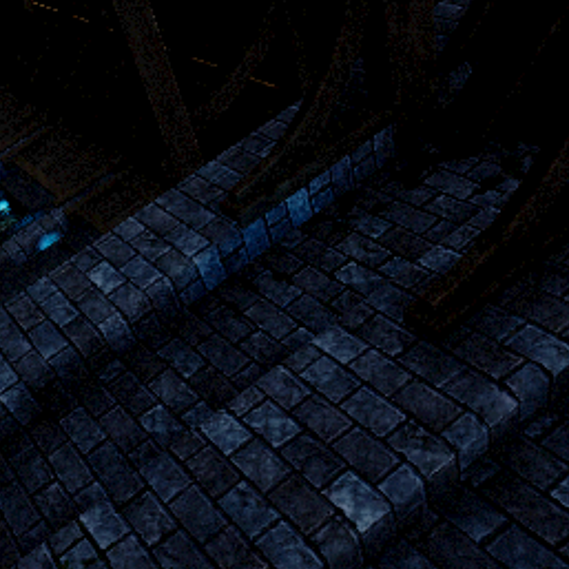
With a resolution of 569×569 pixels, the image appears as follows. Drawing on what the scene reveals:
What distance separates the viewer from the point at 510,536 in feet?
10.2

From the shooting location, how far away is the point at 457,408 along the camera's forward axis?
3.31m

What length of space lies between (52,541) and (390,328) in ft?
6.53

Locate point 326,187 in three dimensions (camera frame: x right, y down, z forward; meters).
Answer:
(0.23, -0.61, 5.00)

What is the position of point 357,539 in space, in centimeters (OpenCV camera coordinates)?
(29, 108, 298)

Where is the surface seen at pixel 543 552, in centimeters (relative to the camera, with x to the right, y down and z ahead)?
(104, 112, 304)

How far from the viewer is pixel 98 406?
13.6 feet

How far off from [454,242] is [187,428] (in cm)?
176

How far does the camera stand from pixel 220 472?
3.27m

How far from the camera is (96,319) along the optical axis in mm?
4284

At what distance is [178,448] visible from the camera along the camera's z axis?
343 centimetres

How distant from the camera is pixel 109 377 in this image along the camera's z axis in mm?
4303

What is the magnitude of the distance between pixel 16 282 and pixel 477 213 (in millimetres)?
8220

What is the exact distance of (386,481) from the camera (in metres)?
3.09

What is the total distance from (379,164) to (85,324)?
2333 millimetres

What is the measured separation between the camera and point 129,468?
3749 millimetres
